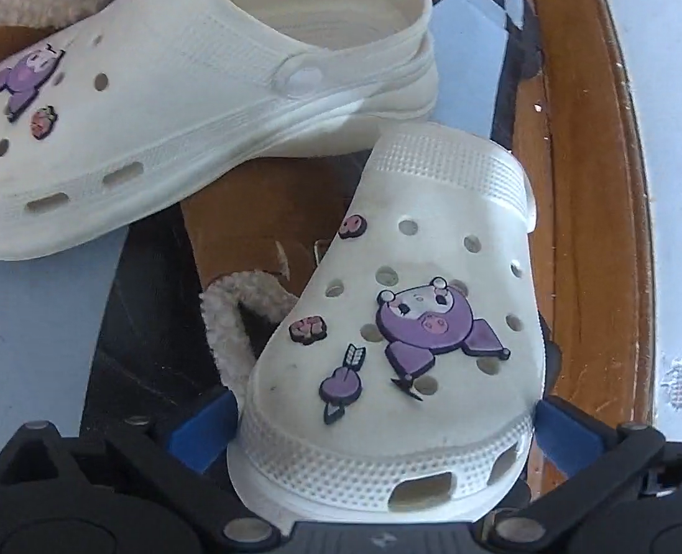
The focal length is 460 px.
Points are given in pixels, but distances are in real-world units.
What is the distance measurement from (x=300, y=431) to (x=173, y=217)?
6.96 inches

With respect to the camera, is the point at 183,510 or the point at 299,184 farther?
the point at 299,184

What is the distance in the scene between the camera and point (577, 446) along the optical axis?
96 millimetres

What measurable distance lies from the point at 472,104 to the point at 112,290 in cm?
34.0

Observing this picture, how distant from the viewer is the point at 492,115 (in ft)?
1.35

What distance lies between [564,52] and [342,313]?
21.95 inches

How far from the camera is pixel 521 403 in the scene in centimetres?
11.7

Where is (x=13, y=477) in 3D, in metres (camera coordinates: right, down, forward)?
(-0.065, 0.038, 0.068)

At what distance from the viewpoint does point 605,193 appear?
1.375 ft

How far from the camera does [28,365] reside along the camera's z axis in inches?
7.60

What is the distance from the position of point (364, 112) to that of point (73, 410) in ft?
0.67

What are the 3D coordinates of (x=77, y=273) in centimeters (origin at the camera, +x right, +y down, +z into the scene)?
(-13.8, -0.2, 21.5)

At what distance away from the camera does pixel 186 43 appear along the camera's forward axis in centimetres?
14.1

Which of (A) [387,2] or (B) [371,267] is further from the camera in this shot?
(A) [387,2]

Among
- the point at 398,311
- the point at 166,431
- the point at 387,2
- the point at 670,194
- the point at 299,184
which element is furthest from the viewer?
the point at 670,194

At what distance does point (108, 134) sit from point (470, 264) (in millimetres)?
139

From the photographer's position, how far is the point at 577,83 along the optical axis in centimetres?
47.7

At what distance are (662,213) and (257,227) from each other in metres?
0.38

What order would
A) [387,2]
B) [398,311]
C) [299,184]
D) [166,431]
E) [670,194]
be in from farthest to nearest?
[670,194] → [299,184] → [387,2] → [398,311] → [166,431]

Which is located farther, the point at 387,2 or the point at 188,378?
the point at 188,378

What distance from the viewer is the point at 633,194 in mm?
391

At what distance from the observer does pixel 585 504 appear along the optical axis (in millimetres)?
61

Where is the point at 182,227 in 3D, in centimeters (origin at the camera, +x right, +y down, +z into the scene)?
(-9.0, -2.8, 25.1)
